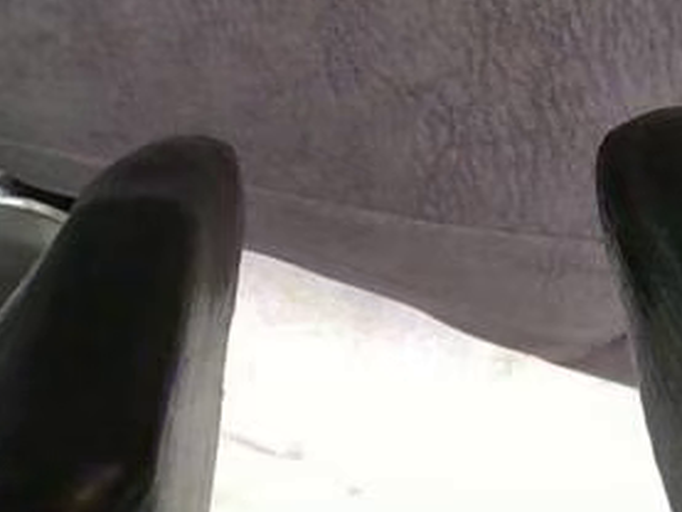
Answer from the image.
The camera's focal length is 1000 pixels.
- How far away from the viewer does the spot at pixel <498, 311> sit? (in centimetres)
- 29.9 cm, roughly.
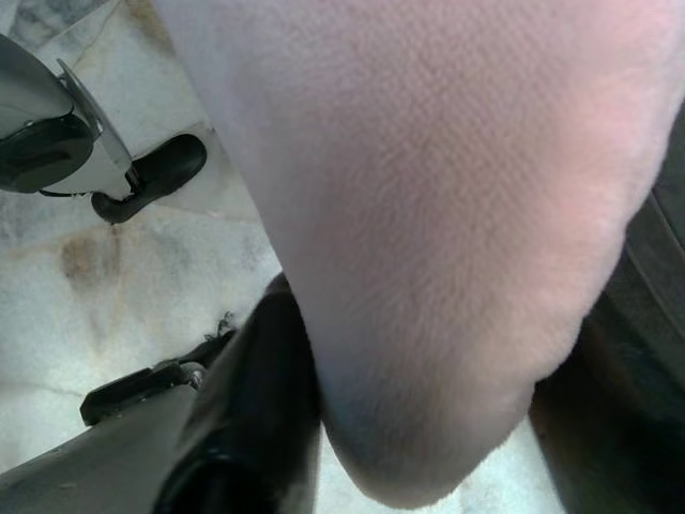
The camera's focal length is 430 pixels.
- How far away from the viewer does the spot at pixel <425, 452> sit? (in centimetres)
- 6.2 cm, roughly.
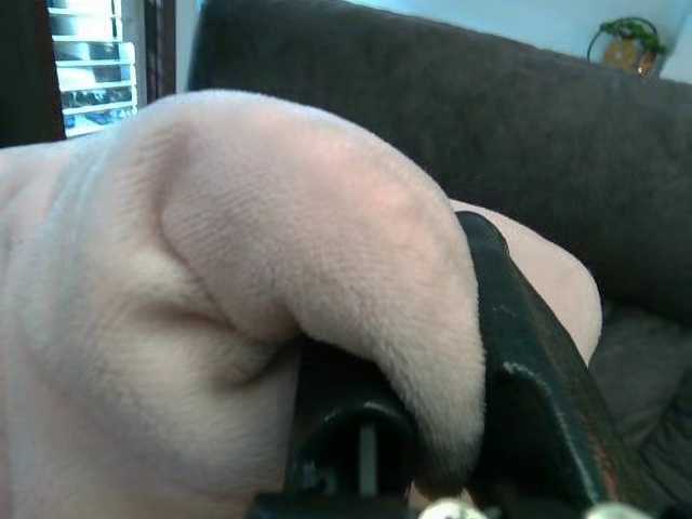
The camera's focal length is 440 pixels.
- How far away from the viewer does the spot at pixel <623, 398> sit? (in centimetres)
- 44.7 cm, roughly.
